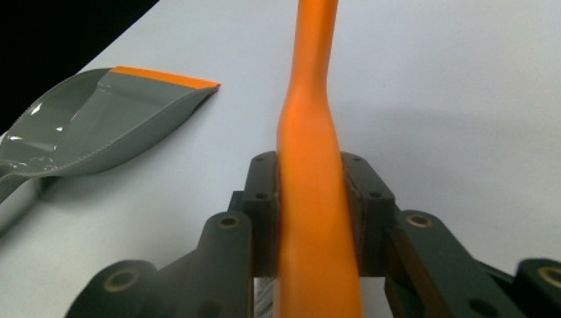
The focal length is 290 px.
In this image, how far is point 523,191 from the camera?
12.6 cm

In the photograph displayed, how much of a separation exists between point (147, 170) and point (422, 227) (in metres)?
0.20

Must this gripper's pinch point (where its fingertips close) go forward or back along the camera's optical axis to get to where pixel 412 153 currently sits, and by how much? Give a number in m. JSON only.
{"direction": "forward", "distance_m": 0.043}

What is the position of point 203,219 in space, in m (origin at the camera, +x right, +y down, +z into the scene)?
(-0.047, 0.037, 0.174)

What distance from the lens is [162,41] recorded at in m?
0.36

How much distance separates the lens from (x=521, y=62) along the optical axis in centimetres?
16.7

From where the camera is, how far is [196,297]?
0.157ft

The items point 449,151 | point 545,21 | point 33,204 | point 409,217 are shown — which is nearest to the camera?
point 409,217

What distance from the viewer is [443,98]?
17.0cm

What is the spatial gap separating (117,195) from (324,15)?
0.20m

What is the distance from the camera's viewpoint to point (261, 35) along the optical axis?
0.936 feet

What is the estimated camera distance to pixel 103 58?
0.39 m

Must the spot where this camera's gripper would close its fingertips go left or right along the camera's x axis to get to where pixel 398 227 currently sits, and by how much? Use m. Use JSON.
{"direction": "right", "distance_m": 0.019}

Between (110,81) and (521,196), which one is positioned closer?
(521,196)

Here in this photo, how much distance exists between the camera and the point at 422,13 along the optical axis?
0.22m

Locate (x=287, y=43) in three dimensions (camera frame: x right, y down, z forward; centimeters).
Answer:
(0.7, -10.5, 26.1)

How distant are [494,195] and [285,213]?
4.25 inches

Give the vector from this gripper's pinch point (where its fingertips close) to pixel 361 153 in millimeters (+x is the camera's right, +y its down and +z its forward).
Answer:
(38, -10, 53)

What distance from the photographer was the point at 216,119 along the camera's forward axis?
0.23 m

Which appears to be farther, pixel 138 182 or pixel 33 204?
pixel 33 204

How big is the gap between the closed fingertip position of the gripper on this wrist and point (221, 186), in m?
0.09

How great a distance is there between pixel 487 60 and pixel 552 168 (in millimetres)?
81

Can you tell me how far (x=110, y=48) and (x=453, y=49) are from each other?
0.42 meters

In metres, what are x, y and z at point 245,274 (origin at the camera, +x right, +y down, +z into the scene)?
(-0.006, 0.021, 0.052)

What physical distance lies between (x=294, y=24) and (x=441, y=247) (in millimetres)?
264

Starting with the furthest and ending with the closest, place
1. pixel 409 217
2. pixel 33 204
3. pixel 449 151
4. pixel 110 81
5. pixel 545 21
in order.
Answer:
pixel 110 81
pixel 33 204
pixel 545 21
pixel 449 151
pixel 409 217

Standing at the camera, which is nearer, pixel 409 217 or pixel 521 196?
pixel 409 217
